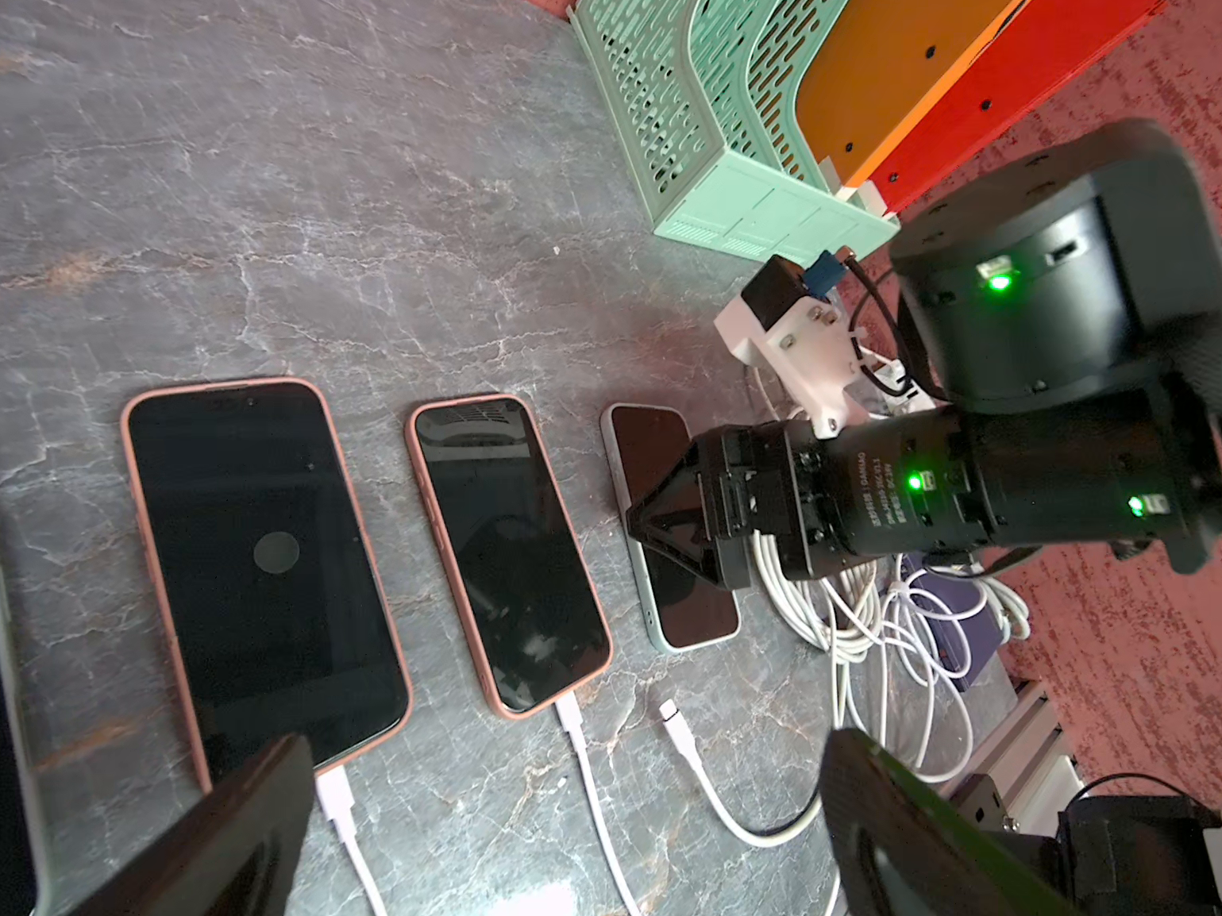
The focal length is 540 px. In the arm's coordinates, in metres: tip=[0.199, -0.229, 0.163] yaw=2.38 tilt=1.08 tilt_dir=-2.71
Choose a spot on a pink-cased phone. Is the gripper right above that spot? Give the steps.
Pink-cased phone: pixel (283, 380)
Where the gripper would land: (352, 758)
Offset right in the picture: about -0.055 m
Offset up in the picture: about 0.139 m
Picture right, in the arm's axes = (cos(yaw), sin(yaw)) = (cos(2.38), sin(2.38)) = (-0.724, 0.690)
Picture up, in the arm's axes = (-sin(yaw), cos(yaw)) = (-0.690, -0.724)
Move = offset right * picture right + offset up * picture up = -0.055 * (-0.724, 0.690) + 0.139 * (-0.690, -0.724) = (-0.056, -0.139) m
Target = tip + move = (0.199, -0.229) + (-0.056, -0.139) = (0.143, -0.368) m
Length of the move = sqrt((-0.056)^2 + (-0.139)^2) = 0.150 m
Lined up (within 0.02 m)? 0.150 >= 0.02, so no
